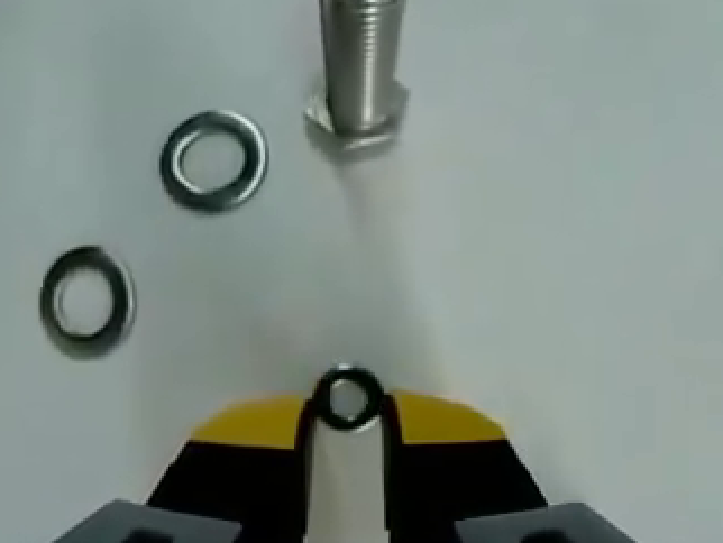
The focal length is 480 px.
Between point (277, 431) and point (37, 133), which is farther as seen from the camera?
point (37, 133)

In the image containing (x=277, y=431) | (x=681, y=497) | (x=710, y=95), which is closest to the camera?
(x=277, y=431)

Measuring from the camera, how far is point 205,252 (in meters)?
0.139

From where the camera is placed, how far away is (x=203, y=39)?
0.154 meters

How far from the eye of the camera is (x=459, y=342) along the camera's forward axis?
136mm

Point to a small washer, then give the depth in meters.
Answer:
(351, 402), 0.131 meters

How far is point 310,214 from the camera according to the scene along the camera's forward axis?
14.2 centimetres

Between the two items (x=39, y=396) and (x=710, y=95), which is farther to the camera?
(x=710, y=95)

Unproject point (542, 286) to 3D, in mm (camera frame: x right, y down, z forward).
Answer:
(55, 6, 139)

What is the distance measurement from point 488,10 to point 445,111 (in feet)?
0.174

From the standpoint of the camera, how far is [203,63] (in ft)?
0.499

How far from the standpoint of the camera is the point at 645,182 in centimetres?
14.8

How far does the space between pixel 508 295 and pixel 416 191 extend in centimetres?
4.2

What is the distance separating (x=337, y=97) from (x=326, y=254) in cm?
4.5

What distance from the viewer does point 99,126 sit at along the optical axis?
0.146 meters

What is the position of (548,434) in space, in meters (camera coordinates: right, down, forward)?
(0.056, 0.051, 0.130)

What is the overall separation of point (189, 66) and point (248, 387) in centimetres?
11.3

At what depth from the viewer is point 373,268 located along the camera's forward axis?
5.48 inches
